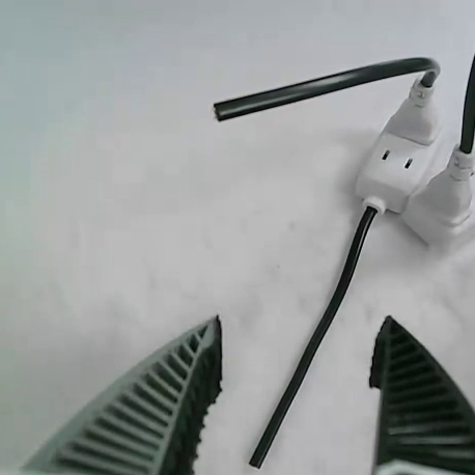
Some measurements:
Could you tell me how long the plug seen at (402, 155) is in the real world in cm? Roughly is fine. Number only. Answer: 6
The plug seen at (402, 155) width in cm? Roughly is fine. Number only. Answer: 3
